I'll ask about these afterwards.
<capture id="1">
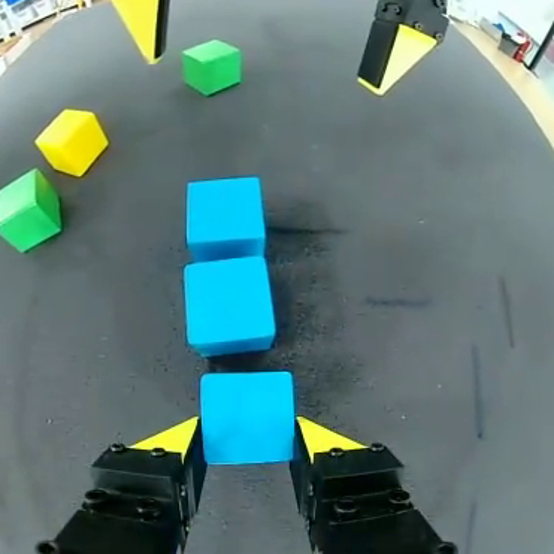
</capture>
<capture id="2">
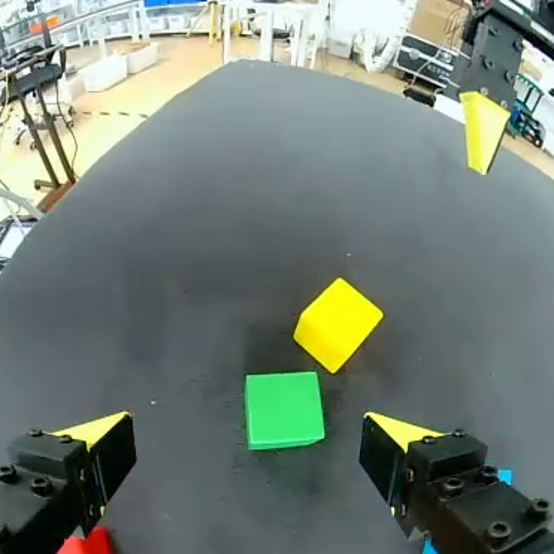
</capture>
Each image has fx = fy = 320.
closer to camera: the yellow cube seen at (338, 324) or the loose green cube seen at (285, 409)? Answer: The loose green cube
